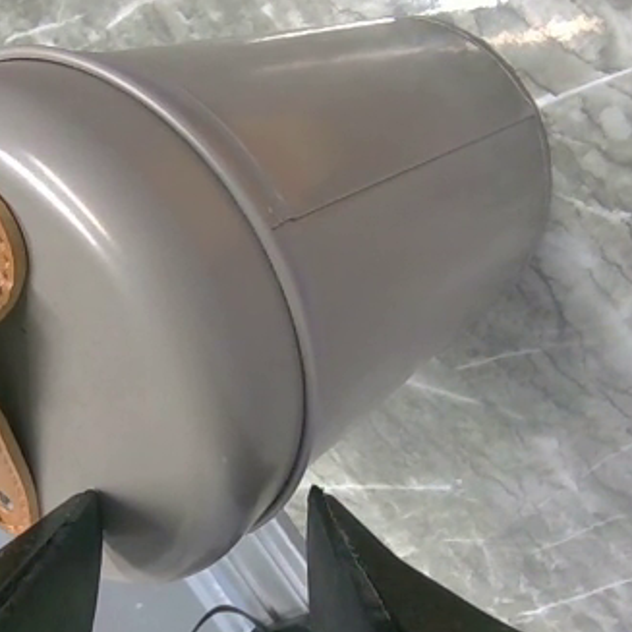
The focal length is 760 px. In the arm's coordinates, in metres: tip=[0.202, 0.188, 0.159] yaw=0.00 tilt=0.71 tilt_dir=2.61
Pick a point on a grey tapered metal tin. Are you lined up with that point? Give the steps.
Grey tapered metal tin: pixel (176, 225)
Where the gripper would land if it went straight down: (201, 507)
Offset right in the image ≈ 0.004 m
Offset up in the image ≈ 0.059 m
Image right, in the arm's axes = (cos(yaw), sin(yaw)) = (cos(0.00), sin(0.00)) = (1.000, 0.000)
Image up, in the arm's axes = (-sin(yaw), cos(yaw)) = (0.000, 1.000)
Move = offset right × image right + offset up × image up = 0.004 × (1.000, 0.000) + 0.059 × (0.000, 1.000) = (0.004, 0.059) m
Goal = tip + move = (0.202, 0.188) + (0.004, 0.059) = (0.206, 0.247) m
Length of the move = √(0.004² + 0.059²) = 0.059 m
Lined up (within 0.02 m)? 0.059 ≥ 0.02, so no
